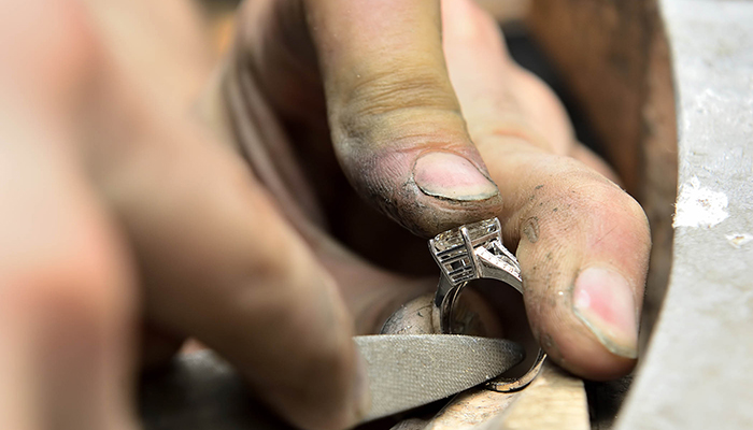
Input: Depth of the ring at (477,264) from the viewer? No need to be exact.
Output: The depth is 6 in.
